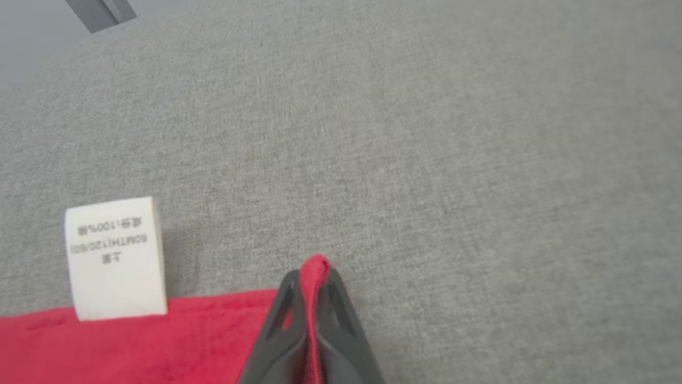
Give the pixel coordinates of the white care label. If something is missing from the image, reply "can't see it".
[116, 258]
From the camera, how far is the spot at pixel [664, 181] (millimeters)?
Approximately 105 mm.
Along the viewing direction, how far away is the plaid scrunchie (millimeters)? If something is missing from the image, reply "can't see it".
can't see it
